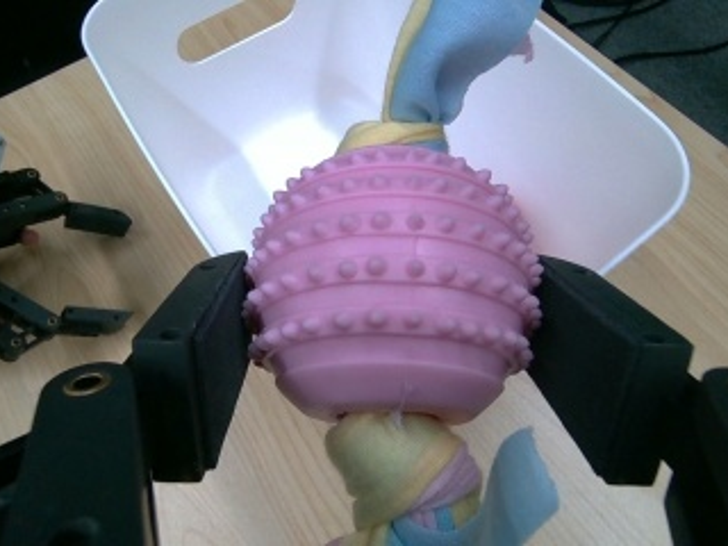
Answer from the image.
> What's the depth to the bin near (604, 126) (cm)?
Depth: 22.6 centimeters.
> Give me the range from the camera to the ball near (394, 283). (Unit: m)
About 0.076 meters.
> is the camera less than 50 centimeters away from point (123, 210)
Yes.
